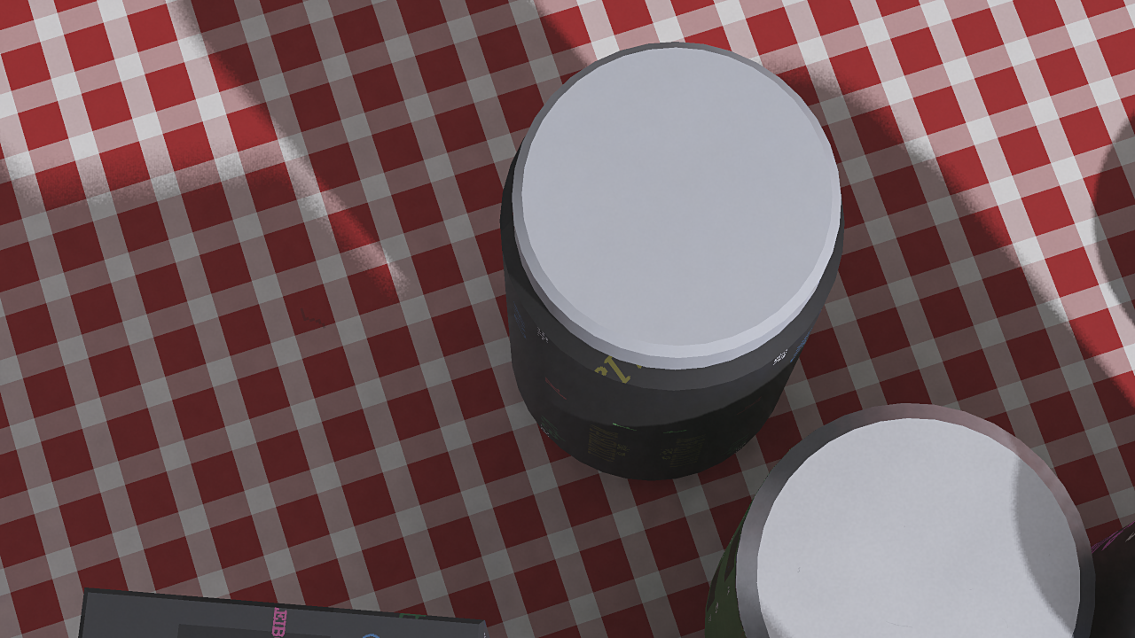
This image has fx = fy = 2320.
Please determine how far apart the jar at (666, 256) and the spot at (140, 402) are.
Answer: 18.9 centimeters
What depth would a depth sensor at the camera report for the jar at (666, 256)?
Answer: 45.7 centimeters
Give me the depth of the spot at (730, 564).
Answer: 49.6 centimeters
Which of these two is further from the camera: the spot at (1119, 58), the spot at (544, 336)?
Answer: the spot at (1119, 58)
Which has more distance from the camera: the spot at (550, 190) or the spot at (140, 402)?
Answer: the spot at (140, 402)
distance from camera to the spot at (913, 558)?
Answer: 47.3 centimeters
